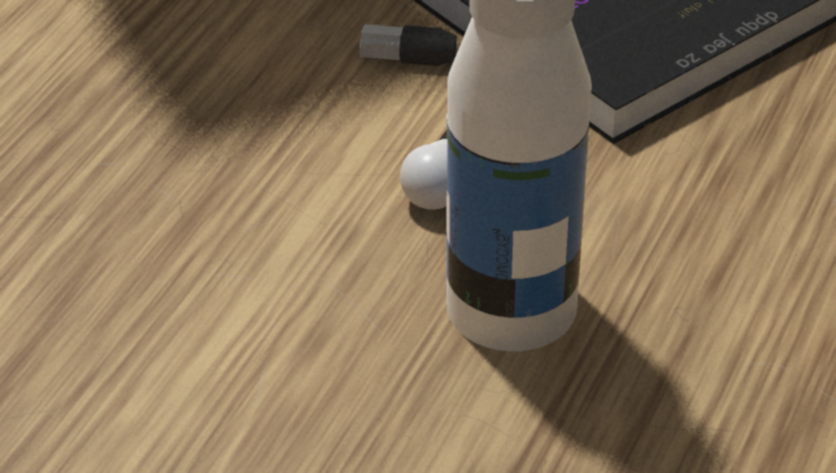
(1) If I'm looking through this camera, how far away is the plug at [408, 44]?
(A) 37.0 cm
(B) 73.7 cm
(C) 104.0 cm
(D) 52.2 cm
Solution: (B) 73.7 cm
(2) Judging from the image, how far is pixel [442, 397] from pixel [652, 354]?
(A) 6.9 cm
(B) 14.5 cm
(C) 63.3 cm
(D) 30.3 cm
Solution: (A) 6.9 cm
(3) In this picture, how far from the camera is pixel [667, 250]?
(A) 66.8 cm
(B) 23.1 cm
(C) 39.3 cm
Solution: (A) 66.8 cm
(4) how far away is pixel [362, 135] from the camera in this shot
(A) 40.2 cm
(B) 71.4 cm
Solution: (B) 71.4 cm
(5) what is distance of pixel [652, 354] to the camera
(A) 124.9 cm
(B) 487.9 cm
(C) 63.2 cm
(D) 246.9 cm
Solution: (C) 63.2 cm
(6) Between pixel [466, 52] and pixel [629, 40], which is nearer the lens?
(A) pixel [629, 40]
(B) pixel [466, 52]
Solution: (B) pixel [466, 52]
(7) Is pixel [294, 211] nearer than 50 cm to the camera or not?
(A) No
(B) Yes
Solution: (A) No
(8) Checking: how far is pixel [442, 397] from my camera right now?
(A) 61.9 cm
(B) 123.6 cm
(C) 246.8 cm
Solution: (A) 61.9 cm
